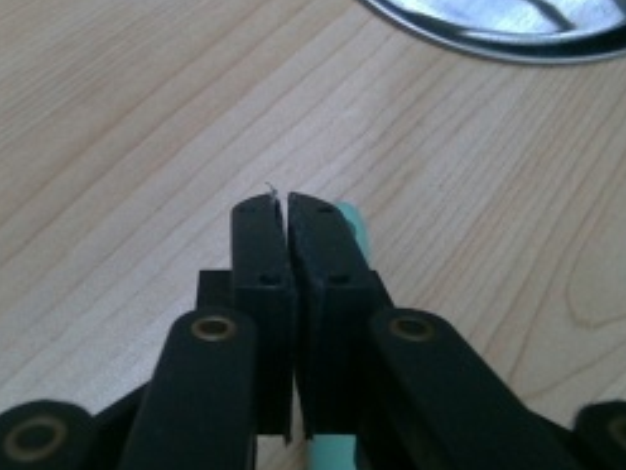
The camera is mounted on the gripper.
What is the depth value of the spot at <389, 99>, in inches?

6.9 in

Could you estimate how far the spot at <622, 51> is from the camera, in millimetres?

186 mm

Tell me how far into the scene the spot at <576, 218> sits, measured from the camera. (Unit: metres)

0.167 m

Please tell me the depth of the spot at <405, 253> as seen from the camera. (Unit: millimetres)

159 mm

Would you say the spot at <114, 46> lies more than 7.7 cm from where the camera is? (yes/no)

yes

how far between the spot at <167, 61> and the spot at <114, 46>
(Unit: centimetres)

1.9 cm

